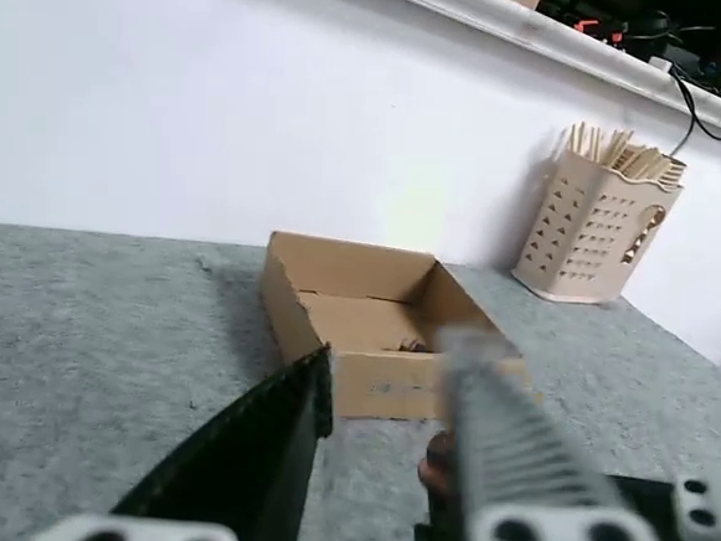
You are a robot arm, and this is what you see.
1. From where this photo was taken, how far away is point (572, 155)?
The depth is 0.620 meters.
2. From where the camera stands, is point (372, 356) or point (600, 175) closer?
Point (372, 356) is closest.
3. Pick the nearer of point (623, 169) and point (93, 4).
Point (93, 4) is closer to the camera.
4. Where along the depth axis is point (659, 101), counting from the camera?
About 0.653 meters from the camera.
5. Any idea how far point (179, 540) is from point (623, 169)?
Close to 0.687 meters.
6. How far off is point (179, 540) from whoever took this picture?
It's roughly 0.072 meters from the lens.
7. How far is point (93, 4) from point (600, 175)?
Roughly 0.486 meters.
